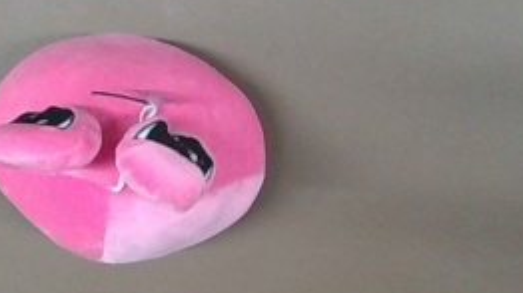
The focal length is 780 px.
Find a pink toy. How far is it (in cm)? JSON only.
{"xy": [122, 144], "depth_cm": 40.7}
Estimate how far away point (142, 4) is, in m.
0.551
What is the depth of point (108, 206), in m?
0.444
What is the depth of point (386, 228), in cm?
57.9
